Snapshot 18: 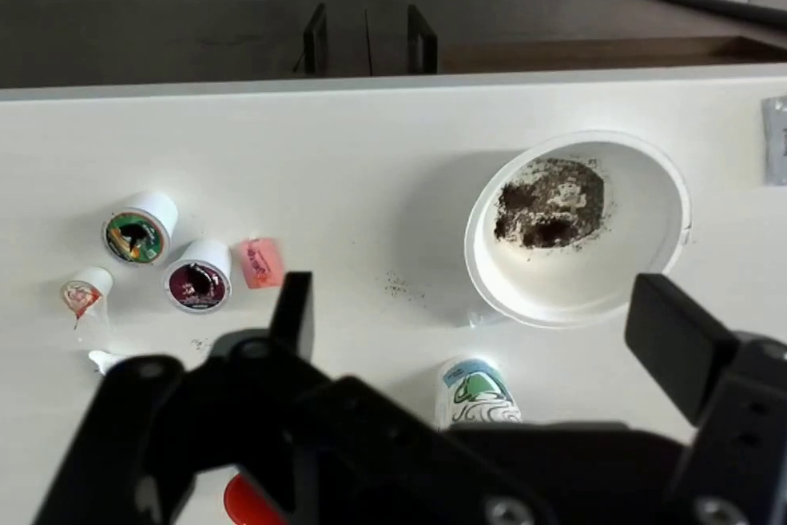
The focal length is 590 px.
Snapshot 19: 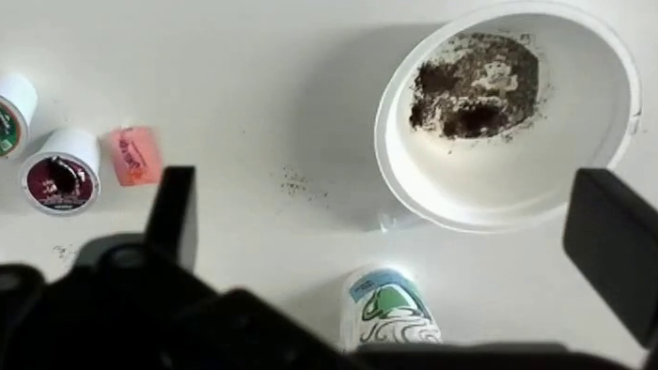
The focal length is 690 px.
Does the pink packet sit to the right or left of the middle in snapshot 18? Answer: Left.
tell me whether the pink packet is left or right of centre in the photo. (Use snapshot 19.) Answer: Left.
